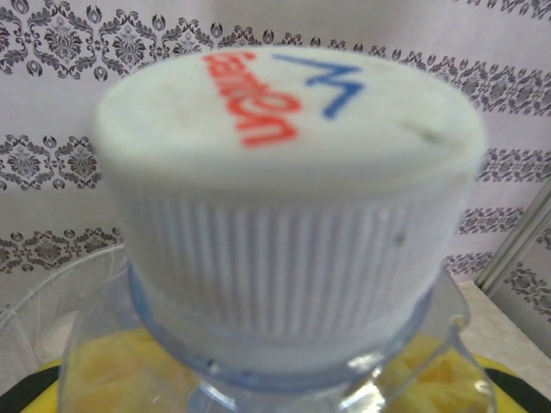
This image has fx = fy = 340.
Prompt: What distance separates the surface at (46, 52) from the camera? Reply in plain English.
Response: Depth: 33.0 cm.

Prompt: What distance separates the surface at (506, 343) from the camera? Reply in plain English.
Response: The depth is 71.9 cm.

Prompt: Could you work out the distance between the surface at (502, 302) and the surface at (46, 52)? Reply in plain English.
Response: About 102.4 cm apart.

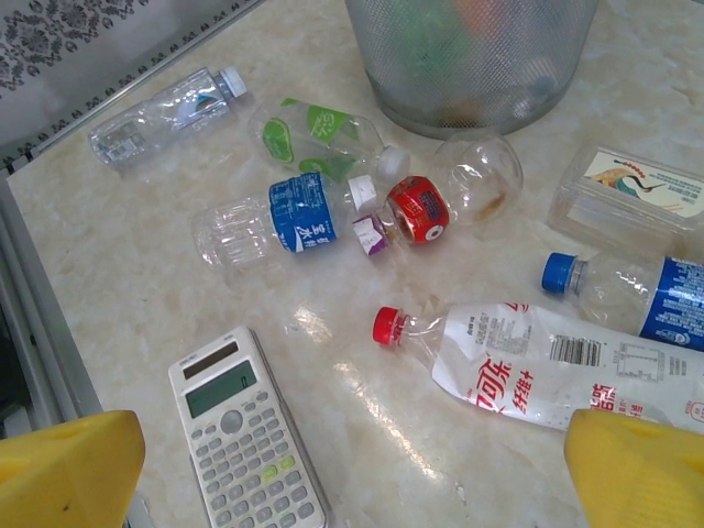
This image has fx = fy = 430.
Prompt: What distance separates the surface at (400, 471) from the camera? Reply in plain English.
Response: Depth: 30.6 cm.

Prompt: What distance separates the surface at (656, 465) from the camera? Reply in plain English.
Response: The depth is 6.8 cm.

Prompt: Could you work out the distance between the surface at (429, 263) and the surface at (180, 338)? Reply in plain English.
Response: About 23.4 cm apart.

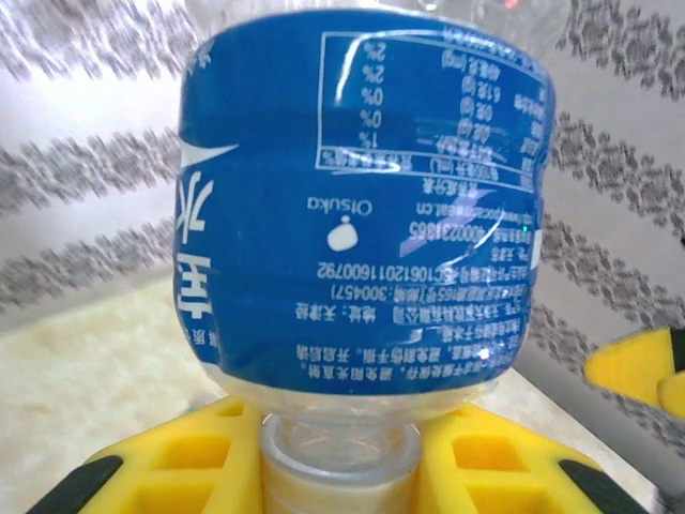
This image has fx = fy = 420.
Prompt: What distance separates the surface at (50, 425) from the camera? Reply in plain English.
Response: Depth: 43.8 cm.

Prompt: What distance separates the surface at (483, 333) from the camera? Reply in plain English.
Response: The depth is 6.4 cm.

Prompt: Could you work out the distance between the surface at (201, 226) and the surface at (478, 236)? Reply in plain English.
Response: About 4.1 cm apart.

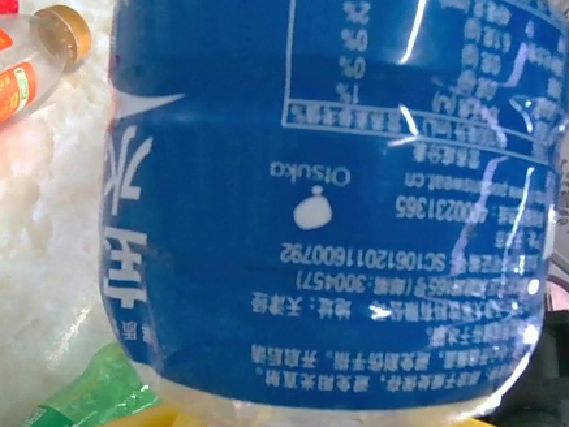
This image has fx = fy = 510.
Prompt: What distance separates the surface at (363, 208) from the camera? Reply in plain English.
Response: Depth: 5.5 cm.

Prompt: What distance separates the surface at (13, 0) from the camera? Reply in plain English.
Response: The depth is 36.9 cm.

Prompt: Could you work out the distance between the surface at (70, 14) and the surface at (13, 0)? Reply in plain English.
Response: About 3.8 cm apart.

